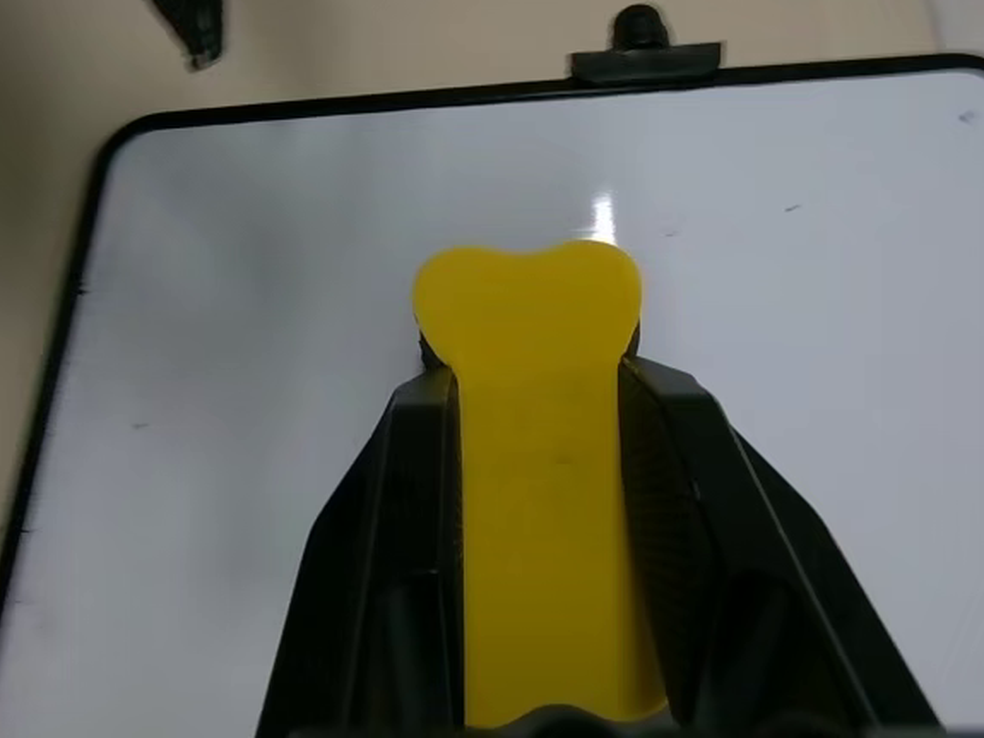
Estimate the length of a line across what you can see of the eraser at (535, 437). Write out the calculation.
Real size ≈ 6.3 cm
Endpoints: (525, 251), (550, 703)
Size in pixels = √((550 - 525)² + (703 - 251)²) = 453 px
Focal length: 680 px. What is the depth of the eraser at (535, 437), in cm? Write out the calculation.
Distance = focal length × real size / size in pixels = 680 × 6.3 / 453 = 9.5 cm
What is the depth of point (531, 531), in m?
0.09
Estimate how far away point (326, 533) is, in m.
0.07
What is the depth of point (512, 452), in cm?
9.3
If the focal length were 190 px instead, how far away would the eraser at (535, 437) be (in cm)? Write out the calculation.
Distance = focal length × real size / size in pixels = 190 × 6.3 / 453 = 2.6 cm
